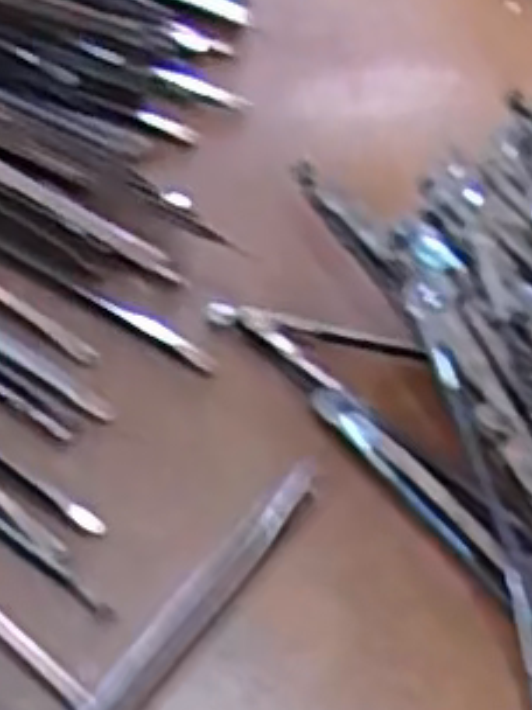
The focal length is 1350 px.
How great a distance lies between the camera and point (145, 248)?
35.0 centimetres

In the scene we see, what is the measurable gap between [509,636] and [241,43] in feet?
0.66

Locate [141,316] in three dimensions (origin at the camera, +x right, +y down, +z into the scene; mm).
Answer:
(-32, -10, 341)

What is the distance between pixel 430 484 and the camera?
1.052ft

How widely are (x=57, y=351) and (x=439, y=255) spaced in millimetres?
96

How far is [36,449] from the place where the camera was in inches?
12.35

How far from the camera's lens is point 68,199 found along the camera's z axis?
1.166 feet

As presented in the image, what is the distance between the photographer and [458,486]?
321 mm

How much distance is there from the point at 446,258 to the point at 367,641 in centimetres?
9.6

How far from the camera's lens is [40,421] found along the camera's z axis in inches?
12.55

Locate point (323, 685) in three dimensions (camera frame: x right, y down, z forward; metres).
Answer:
(0.012, 0.071, 0.291)

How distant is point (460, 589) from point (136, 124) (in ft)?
0.53

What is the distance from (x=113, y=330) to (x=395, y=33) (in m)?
0.15

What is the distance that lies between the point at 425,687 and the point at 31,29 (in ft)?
0.70

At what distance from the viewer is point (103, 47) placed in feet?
1.28

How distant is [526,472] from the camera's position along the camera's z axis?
0.967 feet

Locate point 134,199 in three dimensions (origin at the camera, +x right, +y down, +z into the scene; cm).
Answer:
(-3.5, -4.1, 35.9)

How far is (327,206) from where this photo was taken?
0.36 m

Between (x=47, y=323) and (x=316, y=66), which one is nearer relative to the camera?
(x=47, y=323)
